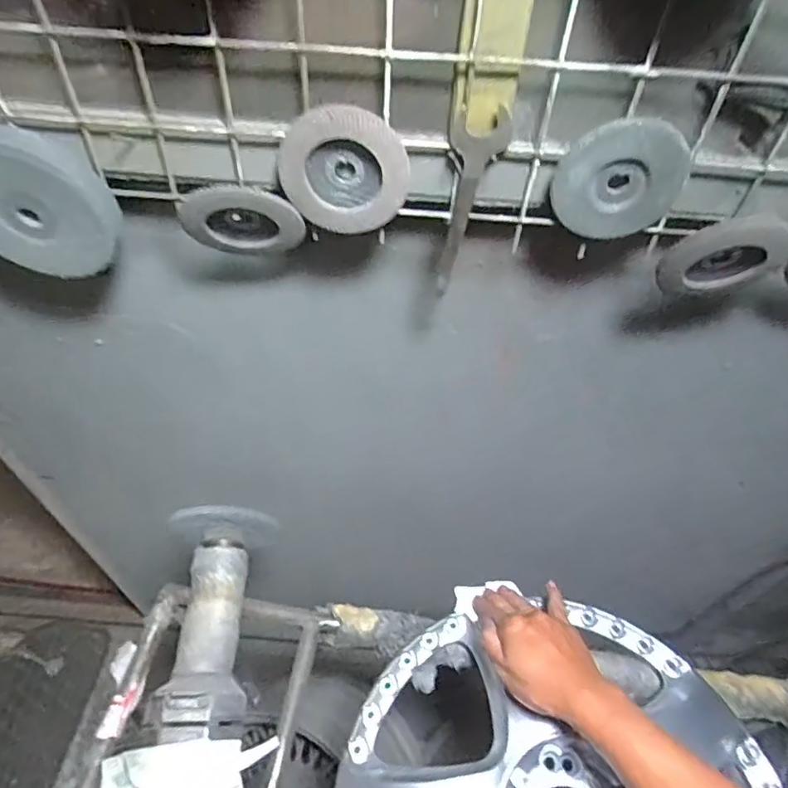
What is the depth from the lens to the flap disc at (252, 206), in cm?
43.7
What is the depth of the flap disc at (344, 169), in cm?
40.1
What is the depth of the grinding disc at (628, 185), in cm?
39.5
